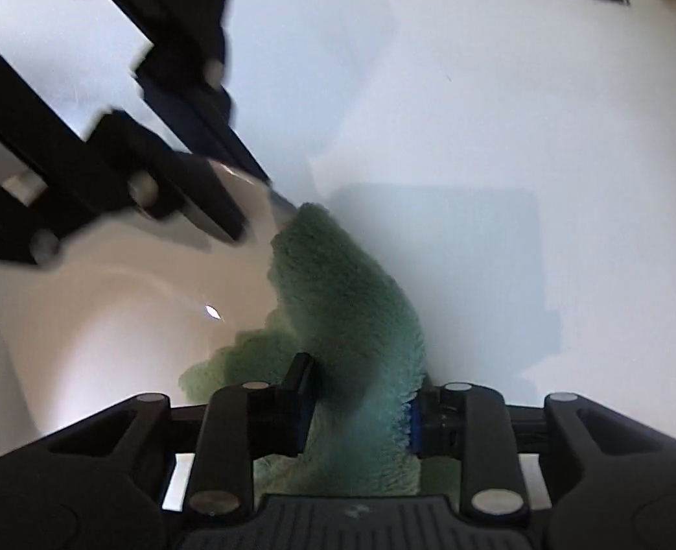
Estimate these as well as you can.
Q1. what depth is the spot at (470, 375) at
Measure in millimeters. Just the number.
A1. 223

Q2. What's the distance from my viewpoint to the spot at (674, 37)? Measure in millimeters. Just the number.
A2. 303

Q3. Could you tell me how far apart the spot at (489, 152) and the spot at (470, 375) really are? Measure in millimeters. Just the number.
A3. 119

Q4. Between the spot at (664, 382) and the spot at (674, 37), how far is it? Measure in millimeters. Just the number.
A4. 292

